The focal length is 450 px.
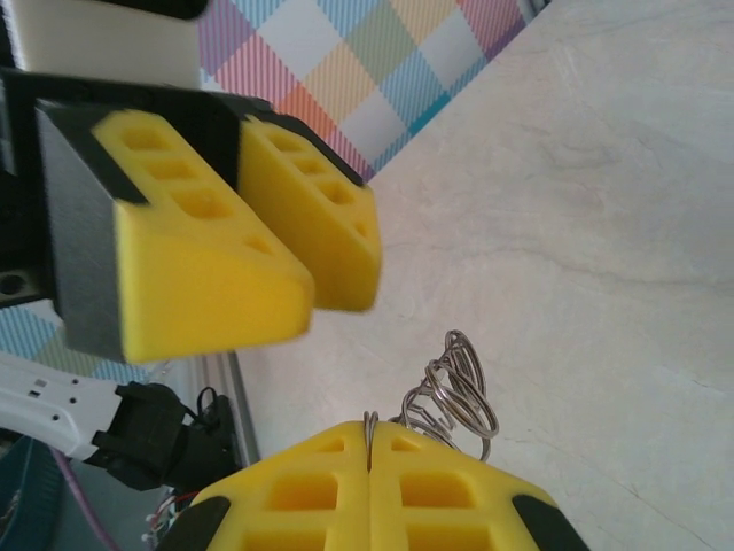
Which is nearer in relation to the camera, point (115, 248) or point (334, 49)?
point (115, 248)

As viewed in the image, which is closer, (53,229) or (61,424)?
(53,229)

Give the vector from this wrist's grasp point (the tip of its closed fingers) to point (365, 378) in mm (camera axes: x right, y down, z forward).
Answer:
(2, 68, 366)

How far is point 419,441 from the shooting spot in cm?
8.1

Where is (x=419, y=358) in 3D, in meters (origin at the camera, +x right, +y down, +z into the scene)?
(0.055, 0.078, 0.431)

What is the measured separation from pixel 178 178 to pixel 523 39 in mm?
708

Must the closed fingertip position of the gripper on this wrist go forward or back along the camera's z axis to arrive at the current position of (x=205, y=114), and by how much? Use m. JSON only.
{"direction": "forward", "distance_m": 0.044}

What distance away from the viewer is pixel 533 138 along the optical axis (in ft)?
1.682

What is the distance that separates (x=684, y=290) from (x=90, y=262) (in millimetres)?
363

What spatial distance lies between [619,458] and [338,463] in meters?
0.280

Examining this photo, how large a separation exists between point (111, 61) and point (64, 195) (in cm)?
5.7

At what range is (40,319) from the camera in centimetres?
65.7

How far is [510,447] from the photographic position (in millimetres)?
328

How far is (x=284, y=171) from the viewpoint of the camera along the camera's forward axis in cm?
12.1

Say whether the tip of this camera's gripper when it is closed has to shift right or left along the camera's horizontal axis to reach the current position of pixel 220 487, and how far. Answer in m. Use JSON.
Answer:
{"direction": "left", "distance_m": 0.023}

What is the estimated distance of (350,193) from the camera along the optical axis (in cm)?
12.4

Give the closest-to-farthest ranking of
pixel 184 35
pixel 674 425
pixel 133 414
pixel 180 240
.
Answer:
pixel 180 240
pixel 184 35
pixel 674 425
pixel 133 414

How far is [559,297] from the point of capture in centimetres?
37.5

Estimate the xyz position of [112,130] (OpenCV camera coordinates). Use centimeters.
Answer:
(-5.4, -3.2, 9.6)

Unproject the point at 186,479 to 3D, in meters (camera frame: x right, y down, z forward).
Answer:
(-0.180, 0.208, 0.461)

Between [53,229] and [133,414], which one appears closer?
[53,229]

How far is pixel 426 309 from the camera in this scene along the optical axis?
46.3cm

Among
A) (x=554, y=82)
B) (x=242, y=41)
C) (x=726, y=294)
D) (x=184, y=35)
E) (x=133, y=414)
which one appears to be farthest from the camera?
(x=242, y=41)

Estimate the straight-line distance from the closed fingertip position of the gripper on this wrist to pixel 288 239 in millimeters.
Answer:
60

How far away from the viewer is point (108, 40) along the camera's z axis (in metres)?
0.124

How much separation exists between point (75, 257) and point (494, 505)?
3.65 inches

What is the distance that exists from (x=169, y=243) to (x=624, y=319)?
342 mm
